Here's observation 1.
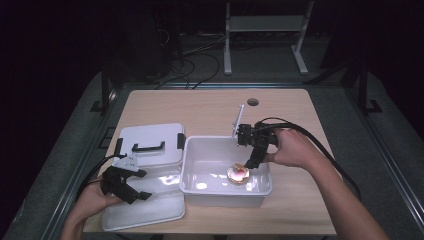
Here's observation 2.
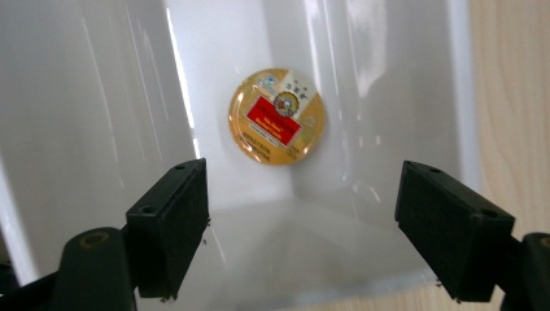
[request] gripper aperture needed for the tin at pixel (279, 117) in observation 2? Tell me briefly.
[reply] Something like 6.9 cm.
